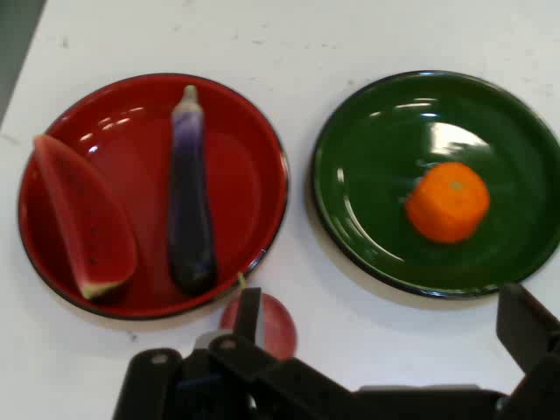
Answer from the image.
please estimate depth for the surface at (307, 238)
Its depth is about 48.0 cm.
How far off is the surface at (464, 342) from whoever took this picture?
Roughly 43.5 cm.
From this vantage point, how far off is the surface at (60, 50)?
58.5 cm, roughly.
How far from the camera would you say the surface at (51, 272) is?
45.1 cm or so.
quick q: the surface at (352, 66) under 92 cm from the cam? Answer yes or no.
yes
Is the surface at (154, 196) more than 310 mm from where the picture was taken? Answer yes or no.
yes
